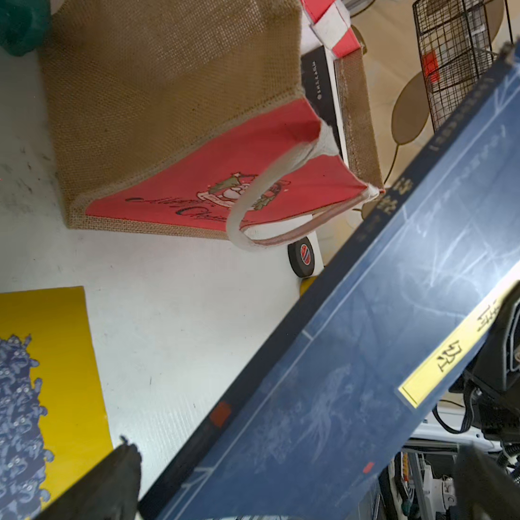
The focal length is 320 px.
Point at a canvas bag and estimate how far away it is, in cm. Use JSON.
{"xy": [183, 119], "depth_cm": 24.0}
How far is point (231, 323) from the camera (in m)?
0.461
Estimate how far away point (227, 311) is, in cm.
45.9
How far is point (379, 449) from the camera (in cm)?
16.5
